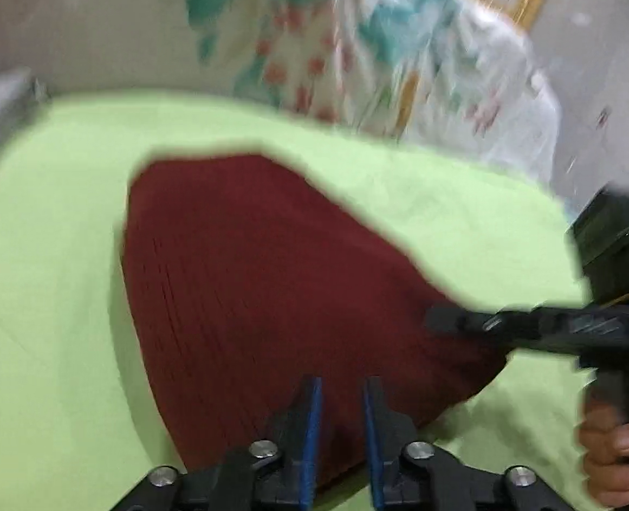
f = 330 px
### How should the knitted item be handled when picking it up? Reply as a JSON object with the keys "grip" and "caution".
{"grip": "pinch a folded edge gently between the jaws", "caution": "lift slowly so the knit does not snag or stretch"}

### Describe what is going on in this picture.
A dark red piece of knitted fabric lies on a light green surface, with black gripper jaws in front of it. Another black gripper, with a person's hand beside it, reaches in from the right and is at the edge of the fabric. Behind the green surface is a pale, shiny covering with colorful patterns.

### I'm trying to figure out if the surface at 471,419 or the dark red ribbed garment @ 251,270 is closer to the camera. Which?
dark red ribbed garment @ 251,270

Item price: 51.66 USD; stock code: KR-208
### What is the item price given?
51.66 USD

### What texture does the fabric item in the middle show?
Fine ribbed lines

